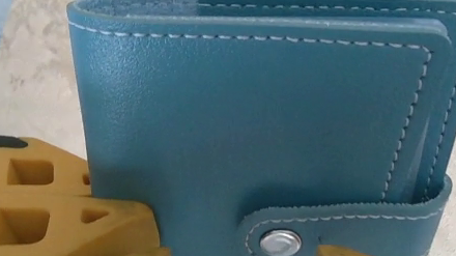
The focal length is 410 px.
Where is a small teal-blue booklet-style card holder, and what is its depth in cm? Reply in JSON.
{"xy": [254, 115], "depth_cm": 8.3}
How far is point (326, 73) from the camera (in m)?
0.078
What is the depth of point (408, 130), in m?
0.084
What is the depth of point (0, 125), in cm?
40.8
